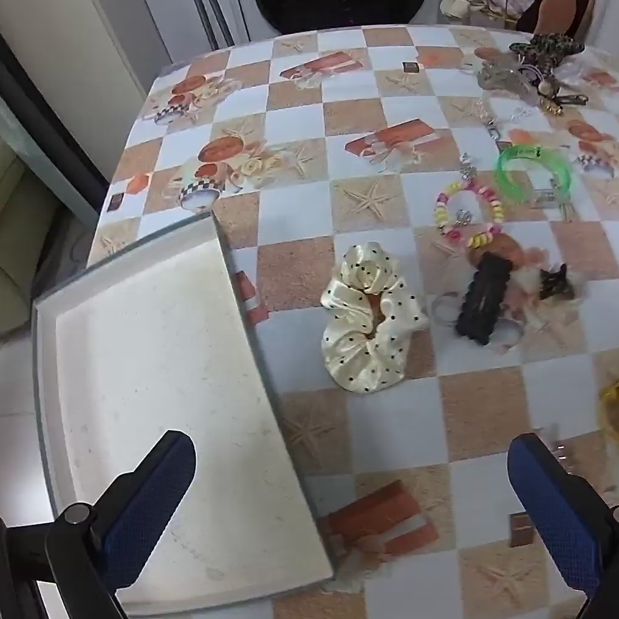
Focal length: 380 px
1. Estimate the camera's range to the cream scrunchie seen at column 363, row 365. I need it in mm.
~257 millimetres.
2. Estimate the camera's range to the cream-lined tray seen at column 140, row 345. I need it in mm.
~290 millimetres.
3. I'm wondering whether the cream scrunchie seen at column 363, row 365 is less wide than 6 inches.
Yes.
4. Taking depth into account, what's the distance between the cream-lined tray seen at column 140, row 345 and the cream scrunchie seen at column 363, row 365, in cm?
~19.4 centimetres.
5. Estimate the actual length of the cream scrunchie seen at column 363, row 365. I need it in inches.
~4.0 inches.
